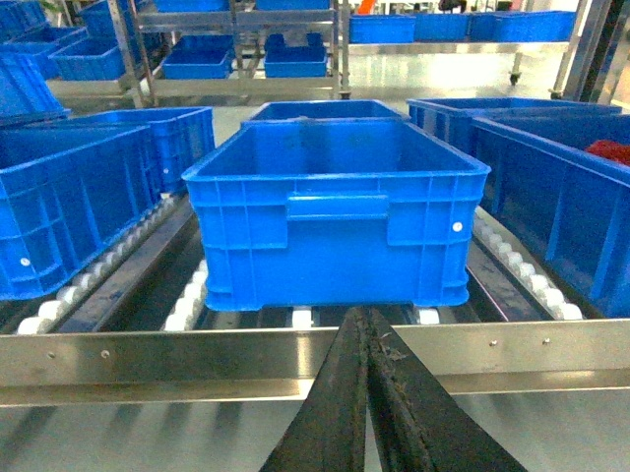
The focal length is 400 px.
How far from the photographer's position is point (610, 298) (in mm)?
442

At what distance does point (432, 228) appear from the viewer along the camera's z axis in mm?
425

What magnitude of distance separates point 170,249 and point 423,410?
0.63 metres

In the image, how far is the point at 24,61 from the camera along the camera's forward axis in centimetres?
106.8

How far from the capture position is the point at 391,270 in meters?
0.45

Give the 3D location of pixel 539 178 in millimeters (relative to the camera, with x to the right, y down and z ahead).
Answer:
(322, -95, 575)

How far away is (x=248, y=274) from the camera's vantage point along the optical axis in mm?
449

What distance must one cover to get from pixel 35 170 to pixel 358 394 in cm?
56.3

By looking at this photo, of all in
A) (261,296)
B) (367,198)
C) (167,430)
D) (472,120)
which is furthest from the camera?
(472,120)

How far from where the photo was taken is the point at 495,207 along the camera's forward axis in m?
0.72

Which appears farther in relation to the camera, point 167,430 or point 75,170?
point 167,430

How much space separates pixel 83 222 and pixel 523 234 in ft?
2.26

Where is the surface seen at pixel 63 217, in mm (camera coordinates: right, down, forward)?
(-351, -35, 540)

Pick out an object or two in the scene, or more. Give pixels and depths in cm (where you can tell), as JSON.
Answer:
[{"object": "empty crate", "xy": [335, 217], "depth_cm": 39.8}, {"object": "aisle", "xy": [237, 59]}]

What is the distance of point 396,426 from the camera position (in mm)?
69

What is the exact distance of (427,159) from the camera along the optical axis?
0.63m

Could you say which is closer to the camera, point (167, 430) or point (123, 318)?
point (123, 318)

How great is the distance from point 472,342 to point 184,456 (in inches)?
20.83
